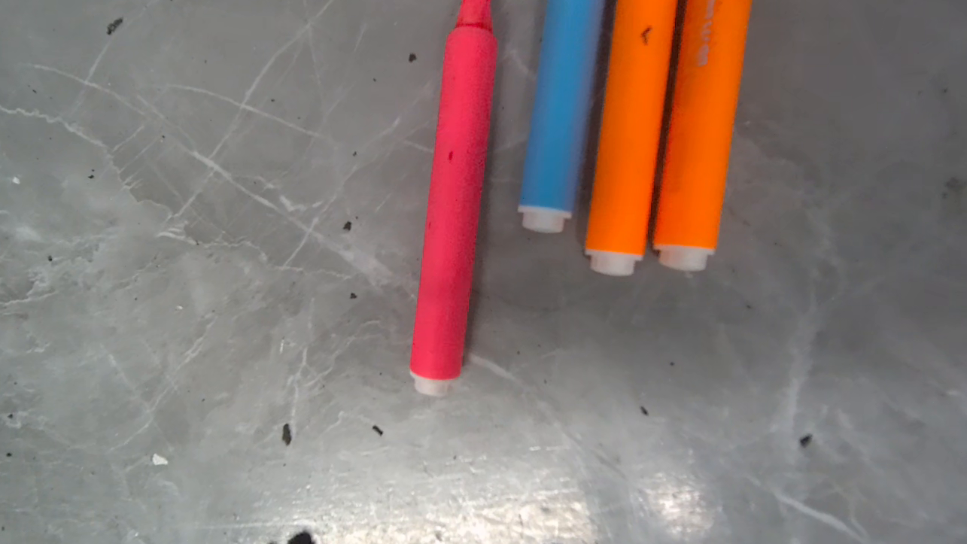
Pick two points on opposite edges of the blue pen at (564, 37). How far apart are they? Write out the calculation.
True size ≈ 1.4 cm
Edges: (543, 35), (597, 42)
Size in the image = √((597 − 543)² + (42 − 35)²) = 54 px
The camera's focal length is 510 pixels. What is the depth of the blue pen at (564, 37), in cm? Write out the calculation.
Depth = focal length × true size / size in the image = 510 × 1.4 / 54 = 13.2 cm
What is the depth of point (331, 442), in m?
0.169
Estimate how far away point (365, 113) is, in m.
0.159
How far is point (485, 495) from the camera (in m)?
0.162
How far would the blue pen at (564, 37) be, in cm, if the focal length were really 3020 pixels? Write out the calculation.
Depth = focal length × true size / size in the image = 3020 × 1.4 / 54 = 78.3 cm
